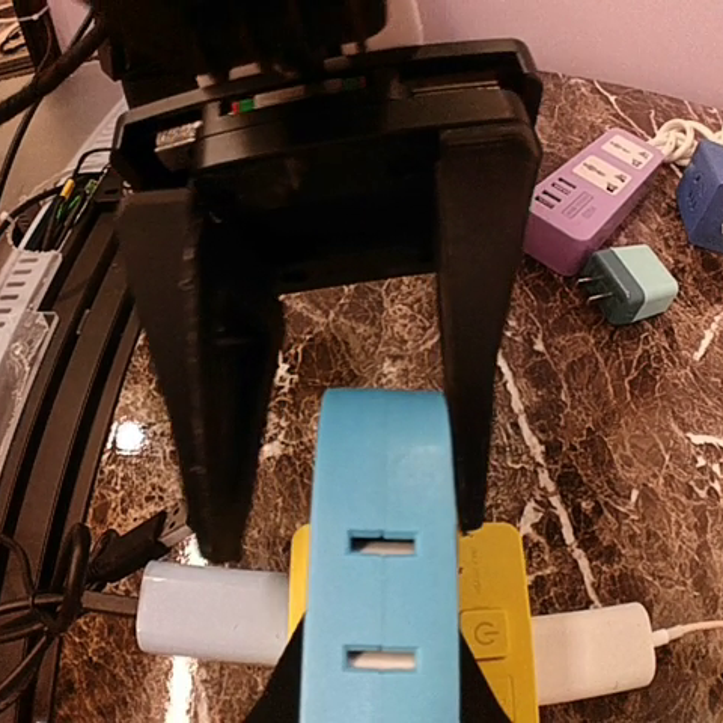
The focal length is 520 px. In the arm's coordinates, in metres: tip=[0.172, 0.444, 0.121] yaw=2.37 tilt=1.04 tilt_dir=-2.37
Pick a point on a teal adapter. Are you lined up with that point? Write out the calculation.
Teal adapter: pixel (625, 279)
Where the gripper would land if it went straight down: (378, 624)
Gap right in the picture ≈ 0.141 m
Gap up in the picture ≈ 0.175 m
Picture right, in the arm's axes = (cos(yaw), sin(yaw)) = (cos(2.37), sin(2.37)) = (-0.717, 0.697)
Picture up, in the arm's axes = (-sin(yaw), cos(yaw)) = (-0.697, -0.717)
Move = gap right × picture right + gap up × picture up = 0.141 × (-0.717, 0.697) + 0.175 × (-0.697, -0.717) = (-0.223, -0.027) m
New position = tip + move = (0.172, 0.444) + (-0.223, -0.027) = (-0.051, 0.417) m
Length of the move = √((-0.223)² + (-0.027)²) = 0.225 m
Lined up (within 0.02 m)? 0.225 ≥ 0.02, so no
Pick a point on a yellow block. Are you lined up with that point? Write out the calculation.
Yellow block: pixel (496, 609)
Where the gripper would land if it went straight down: (378, 624)
Gap right in the picture ≈ 0.028 m
Gap up in the picture ≈ 0.004 m
Picture right, in the arm's axes = (cos(yaw), sin(yaw)) = (cos(2.37), sin(2.37)) = (-0.717, 0.697)
Picture up, in the arm's axes = (-sin(yaw), cos(yaw)) = (-0.697, -0.717)
Move = gap right × picture right + gap up × picture up = 0.028 × (-0.717, 0.697) + 0.004 × (-0.697, -0.717) = (-0.023, 0.017) m
New position = tip + move = (0.172, 0.444) + (-0.023, 0.017) = (0.149, 0.461) m
Length of the move = √((-0.023)² + 0.017²) = 0.029 m
Lined up (within 0.02 m)? 0.029 ≥ 0.02, so no
